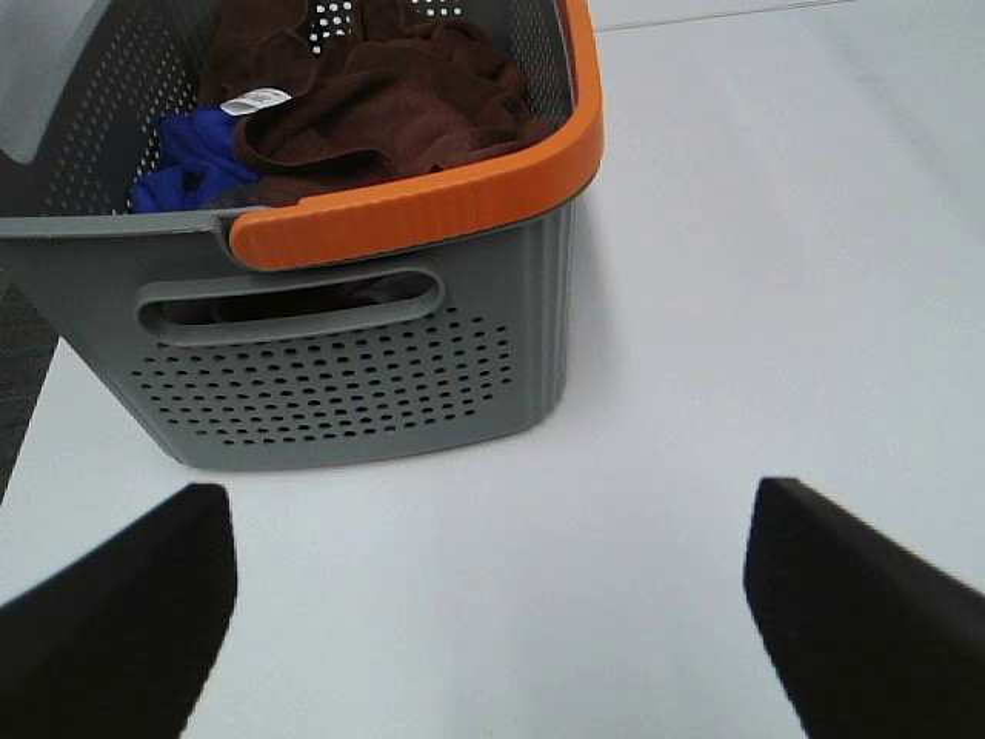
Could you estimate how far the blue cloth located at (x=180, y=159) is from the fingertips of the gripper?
~42.7 cm.

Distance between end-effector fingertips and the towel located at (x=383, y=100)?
~39.6 cm.

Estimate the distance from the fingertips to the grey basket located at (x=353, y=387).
~24.5 cm.

